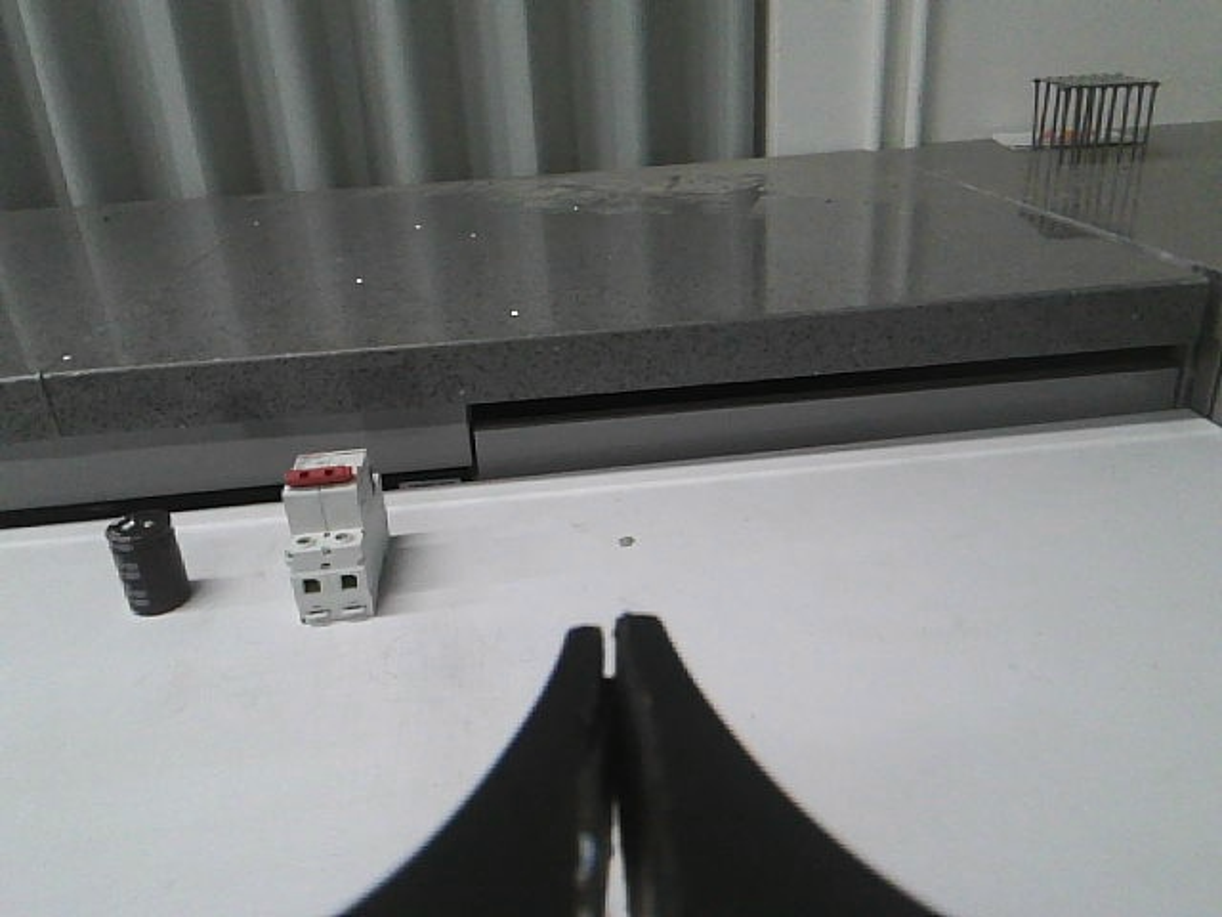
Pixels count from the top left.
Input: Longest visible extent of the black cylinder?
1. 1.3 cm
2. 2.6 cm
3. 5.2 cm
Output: 3
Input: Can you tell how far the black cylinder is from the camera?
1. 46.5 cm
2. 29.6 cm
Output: 1
